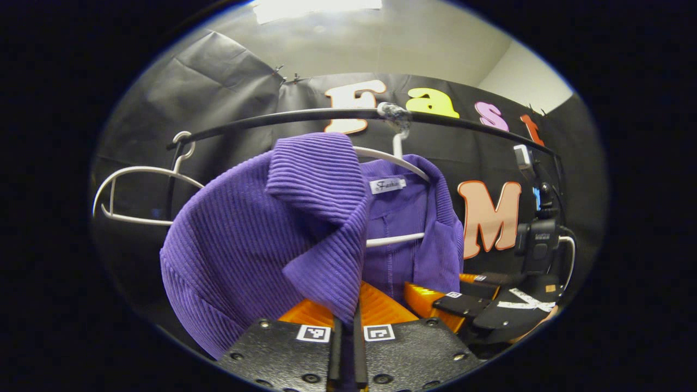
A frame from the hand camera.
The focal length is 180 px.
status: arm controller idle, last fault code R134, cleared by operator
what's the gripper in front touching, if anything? It's gripping the edge of the purple garment.
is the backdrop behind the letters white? No, the backdrop is black.
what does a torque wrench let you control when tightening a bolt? how much torque is applied
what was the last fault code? R134
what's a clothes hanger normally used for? hanging up clothes
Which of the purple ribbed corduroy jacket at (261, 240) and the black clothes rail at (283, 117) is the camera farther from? black clothes rail
